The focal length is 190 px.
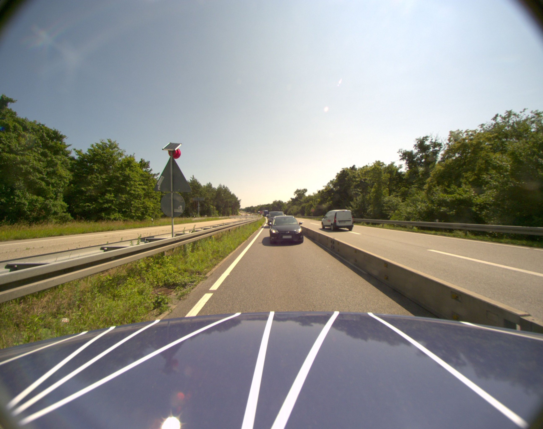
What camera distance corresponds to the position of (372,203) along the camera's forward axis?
28994 mm

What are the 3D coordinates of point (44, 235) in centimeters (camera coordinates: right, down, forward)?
(-1475, 119, 1232)

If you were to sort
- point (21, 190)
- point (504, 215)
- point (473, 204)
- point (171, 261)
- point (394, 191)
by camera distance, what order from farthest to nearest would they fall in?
point (394, 191), point (21, 190), point (473, 204), point (504, 215), point (171, 261)

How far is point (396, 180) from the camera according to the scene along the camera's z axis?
107ft

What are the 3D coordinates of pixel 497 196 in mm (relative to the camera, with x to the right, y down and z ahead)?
(12283, -1084, 10402)

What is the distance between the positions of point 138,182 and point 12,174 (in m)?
12.2

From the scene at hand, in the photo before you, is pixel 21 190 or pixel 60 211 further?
pixel 60 211

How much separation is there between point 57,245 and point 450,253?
1690 cm

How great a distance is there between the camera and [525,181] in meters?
9.58

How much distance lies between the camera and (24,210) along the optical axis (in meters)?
14.9

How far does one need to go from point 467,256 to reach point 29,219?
30.3 metres

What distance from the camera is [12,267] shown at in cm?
510

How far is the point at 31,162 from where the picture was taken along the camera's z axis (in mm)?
15336

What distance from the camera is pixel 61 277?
8.09ft

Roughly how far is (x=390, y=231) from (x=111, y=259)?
17.4 metres

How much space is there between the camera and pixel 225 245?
8858 mm

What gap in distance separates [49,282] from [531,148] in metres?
17.9

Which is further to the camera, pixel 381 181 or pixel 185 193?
pixel 381 181

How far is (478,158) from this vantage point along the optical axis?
16975 mm

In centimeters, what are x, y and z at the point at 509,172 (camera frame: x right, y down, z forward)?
(1278, -237, 1028)

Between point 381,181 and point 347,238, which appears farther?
point 381,181

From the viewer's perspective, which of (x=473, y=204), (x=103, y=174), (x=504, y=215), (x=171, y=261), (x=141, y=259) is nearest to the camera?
(x=141, y=259)

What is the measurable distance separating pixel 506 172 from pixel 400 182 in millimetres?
24349
